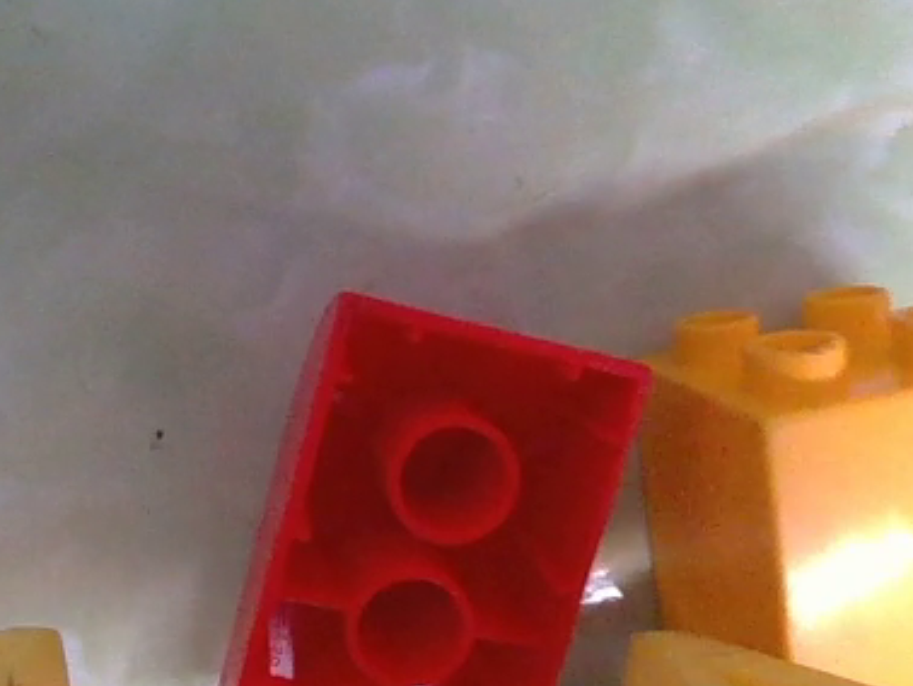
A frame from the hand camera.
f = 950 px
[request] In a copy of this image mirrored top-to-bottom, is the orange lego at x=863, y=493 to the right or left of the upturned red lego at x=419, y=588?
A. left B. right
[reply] B. right
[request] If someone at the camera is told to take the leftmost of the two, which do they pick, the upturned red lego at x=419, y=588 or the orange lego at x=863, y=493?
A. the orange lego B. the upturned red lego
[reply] B. the upturned red lego
